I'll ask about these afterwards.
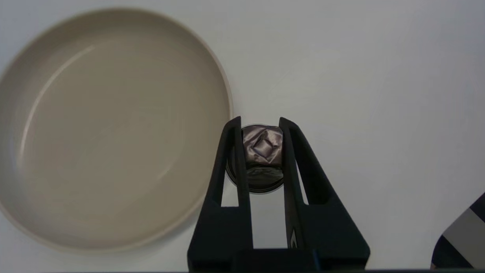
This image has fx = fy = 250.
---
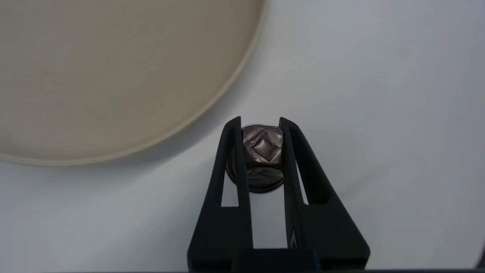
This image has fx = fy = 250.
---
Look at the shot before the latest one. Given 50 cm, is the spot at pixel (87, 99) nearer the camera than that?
Yes
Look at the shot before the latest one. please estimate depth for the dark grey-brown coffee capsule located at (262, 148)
~11.0 cm
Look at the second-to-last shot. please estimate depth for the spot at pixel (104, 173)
~22.9 cm
